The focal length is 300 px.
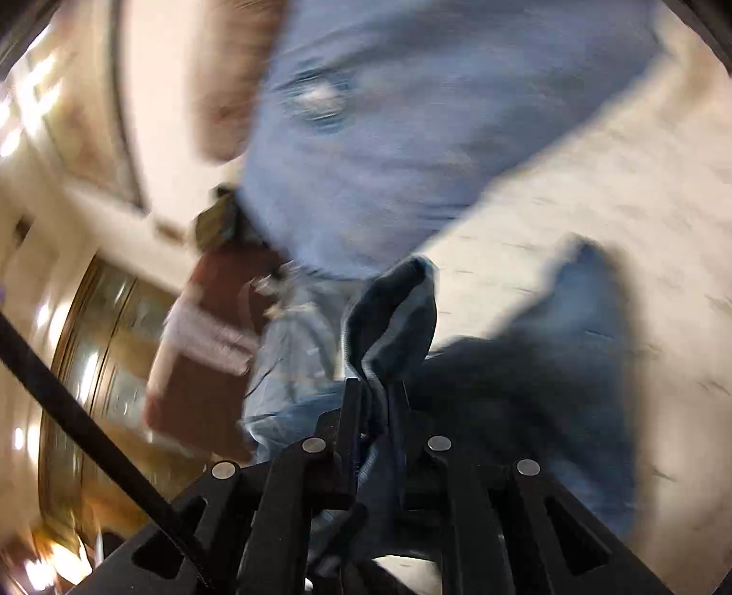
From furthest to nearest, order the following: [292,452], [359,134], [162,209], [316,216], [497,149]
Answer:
[162,209] → [316,216] → [359,134] → [497,149] → [292,452]

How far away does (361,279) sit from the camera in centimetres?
66.4

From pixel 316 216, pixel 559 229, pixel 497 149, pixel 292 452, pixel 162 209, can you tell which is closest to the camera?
pixel 292 452

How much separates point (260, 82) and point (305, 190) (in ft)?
0.805

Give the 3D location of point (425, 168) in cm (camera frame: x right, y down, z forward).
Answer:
(8.2, -17.9, 37.5)

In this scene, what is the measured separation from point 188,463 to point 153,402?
1.522 meters

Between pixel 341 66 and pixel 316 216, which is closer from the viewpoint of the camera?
pixel 341 66

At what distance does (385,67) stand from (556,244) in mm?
283

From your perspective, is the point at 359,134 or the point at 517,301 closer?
the point at 517,301

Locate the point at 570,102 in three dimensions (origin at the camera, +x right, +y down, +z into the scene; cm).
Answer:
(20.6, -20.1, 19.4)

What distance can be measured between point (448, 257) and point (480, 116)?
0.178m

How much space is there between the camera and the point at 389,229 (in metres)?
0.502

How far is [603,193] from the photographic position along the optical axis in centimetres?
17.6

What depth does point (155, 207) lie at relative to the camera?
1539 millimetres

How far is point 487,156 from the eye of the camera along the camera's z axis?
307mm

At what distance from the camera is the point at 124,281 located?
2.312 metres

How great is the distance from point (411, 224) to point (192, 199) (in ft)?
4.927

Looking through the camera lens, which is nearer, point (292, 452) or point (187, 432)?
point (292, 452)

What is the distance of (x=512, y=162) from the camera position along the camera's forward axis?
0.963 feet

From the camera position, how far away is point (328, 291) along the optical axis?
2.358 feet

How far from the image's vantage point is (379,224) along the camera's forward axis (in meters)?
0.508

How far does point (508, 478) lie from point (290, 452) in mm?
61

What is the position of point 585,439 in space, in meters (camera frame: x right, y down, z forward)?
(0.125, 0.079, 0.117)
